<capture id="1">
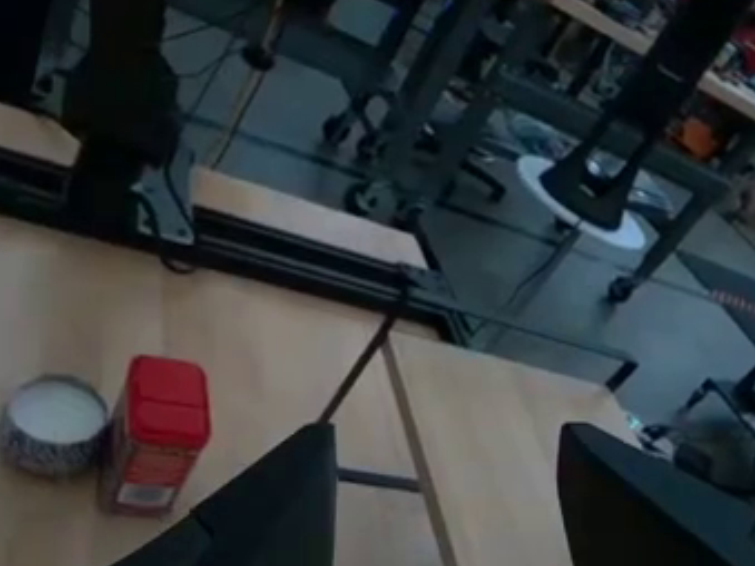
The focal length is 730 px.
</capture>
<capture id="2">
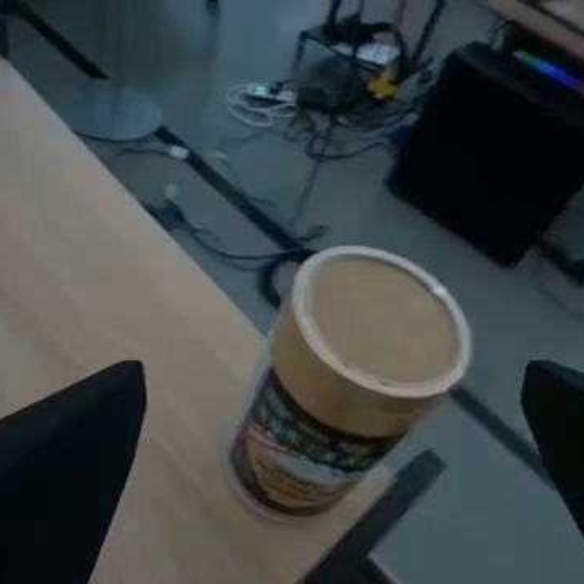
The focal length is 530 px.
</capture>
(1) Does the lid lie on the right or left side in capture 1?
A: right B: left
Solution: B
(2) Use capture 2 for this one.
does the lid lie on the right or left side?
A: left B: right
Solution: B
